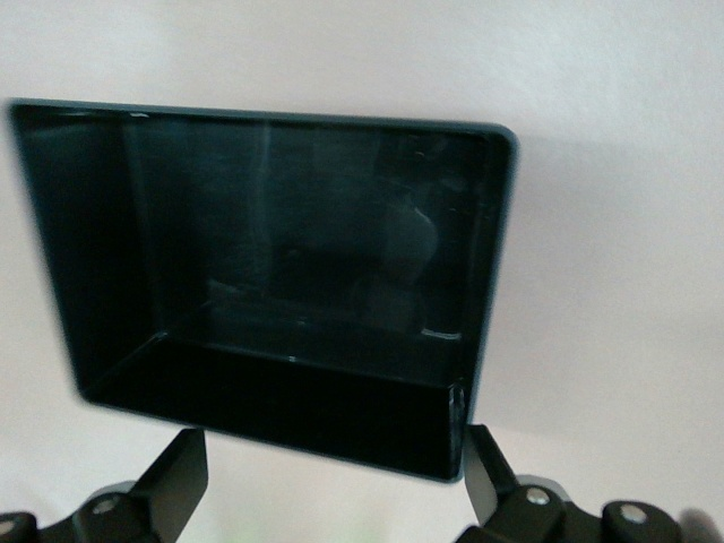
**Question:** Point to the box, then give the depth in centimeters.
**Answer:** 284,284, 39.8 centimeters

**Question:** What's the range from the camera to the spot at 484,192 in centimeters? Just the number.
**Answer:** 32.7

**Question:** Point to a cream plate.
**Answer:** not in the image

